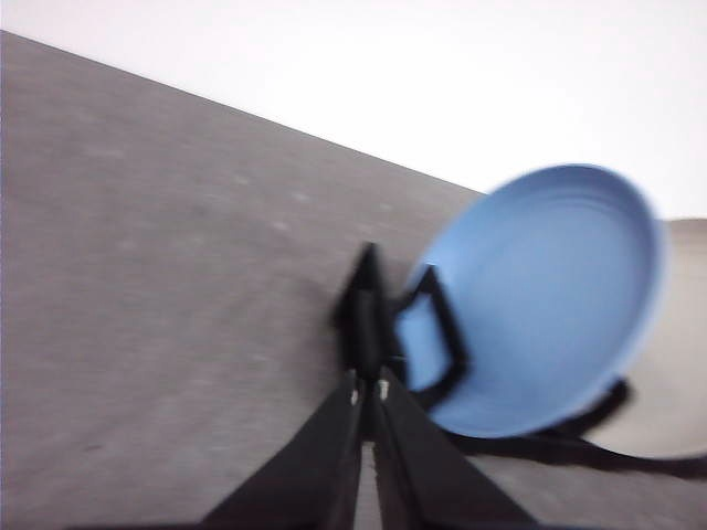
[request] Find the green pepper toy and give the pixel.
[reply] This photo doesn't show any green pepper toy.
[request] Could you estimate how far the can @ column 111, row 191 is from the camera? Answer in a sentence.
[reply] I'd need a view that shows the can, and this one doesn't.
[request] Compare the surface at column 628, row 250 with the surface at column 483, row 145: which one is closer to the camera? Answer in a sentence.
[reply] The surface at column 628, row 250 is closest.
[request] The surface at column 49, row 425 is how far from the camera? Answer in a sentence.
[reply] That's 26.0 cm.
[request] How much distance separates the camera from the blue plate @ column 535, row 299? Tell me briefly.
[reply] About 35.4 cm from the camera.
